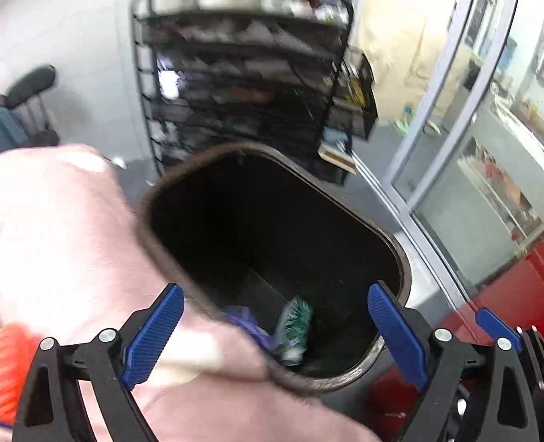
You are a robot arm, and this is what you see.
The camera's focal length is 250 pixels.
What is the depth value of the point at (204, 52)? It's 43.3 cm away.
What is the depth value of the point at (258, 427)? It's 11.2 cm away.
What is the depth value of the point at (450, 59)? It's 59.4 cm away.
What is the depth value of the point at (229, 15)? It's 35.2 cm away.
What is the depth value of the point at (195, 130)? It's 59.5 cm away.
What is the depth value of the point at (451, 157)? It's 76.3 cm away.
